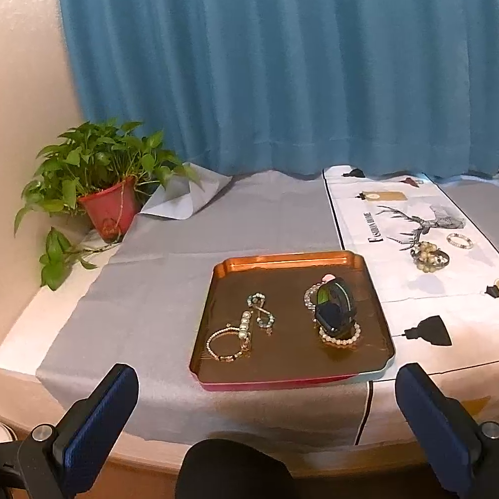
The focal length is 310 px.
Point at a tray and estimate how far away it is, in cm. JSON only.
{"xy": [292, 356], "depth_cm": 37.2}
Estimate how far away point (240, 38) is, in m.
0.617
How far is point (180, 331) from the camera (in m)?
0.430
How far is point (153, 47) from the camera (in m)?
0.607
